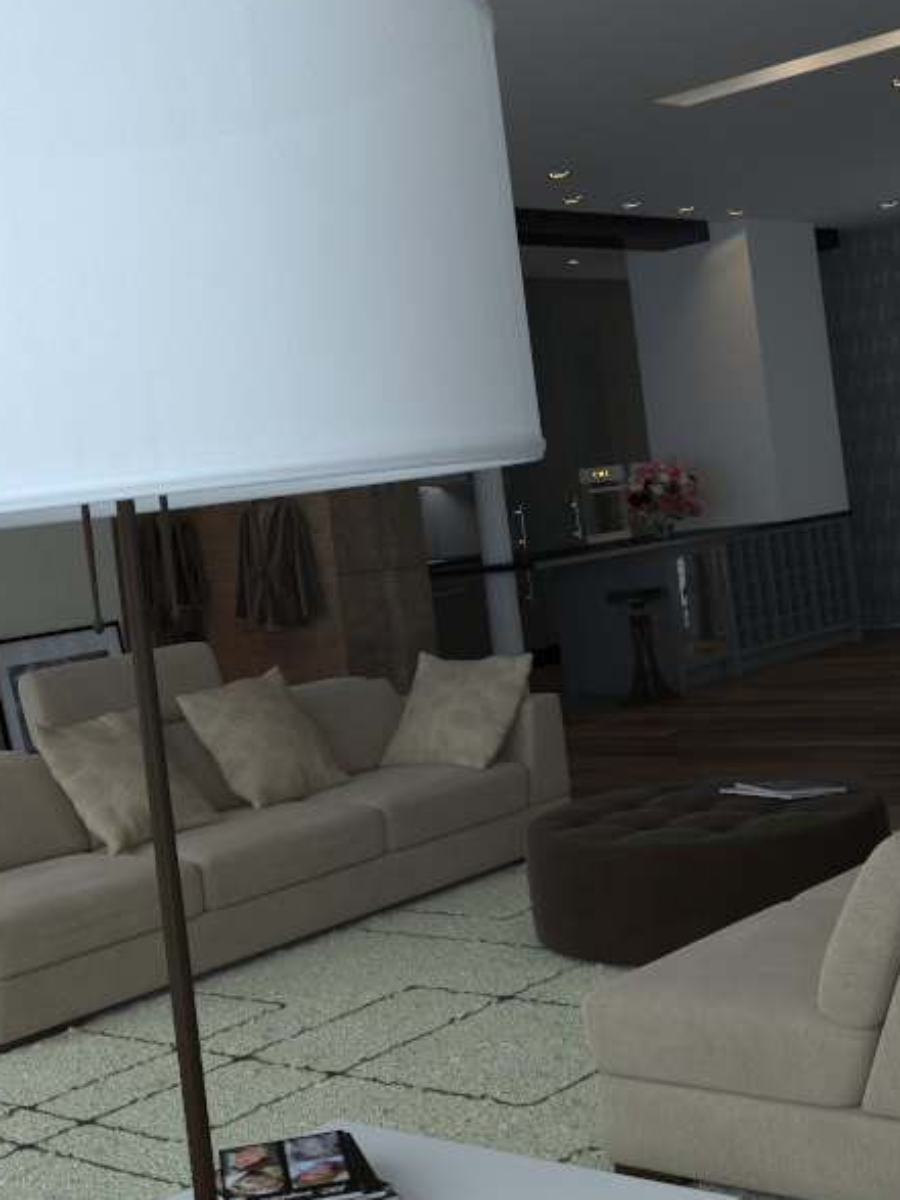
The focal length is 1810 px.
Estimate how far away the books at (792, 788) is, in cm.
534.9
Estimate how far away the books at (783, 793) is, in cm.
534.3
